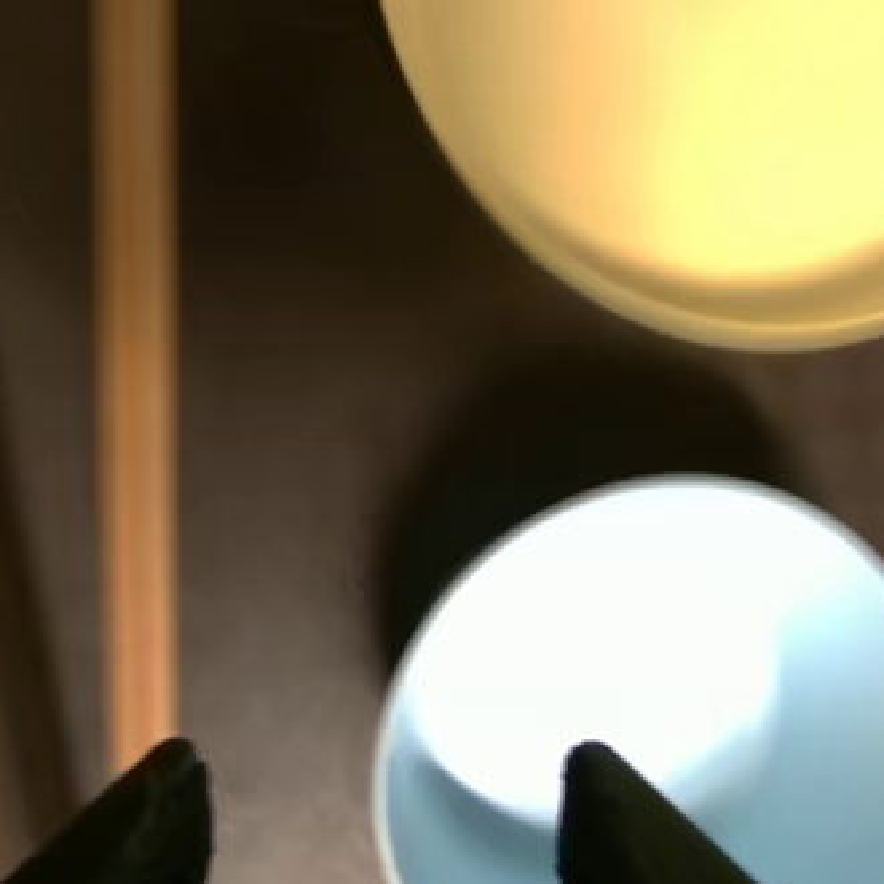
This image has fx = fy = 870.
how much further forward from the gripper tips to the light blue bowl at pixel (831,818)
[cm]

7.9 cm

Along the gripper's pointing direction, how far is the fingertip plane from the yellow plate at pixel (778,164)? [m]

0.151 m

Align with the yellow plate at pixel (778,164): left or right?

right

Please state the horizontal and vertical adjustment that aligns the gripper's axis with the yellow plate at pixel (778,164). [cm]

right by 9.9 cm, then up by 5.0 cm

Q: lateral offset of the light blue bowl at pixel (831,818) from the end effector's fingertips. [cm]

right by 11.0 cm

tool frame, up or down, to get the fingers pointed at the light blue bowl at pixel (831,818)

down

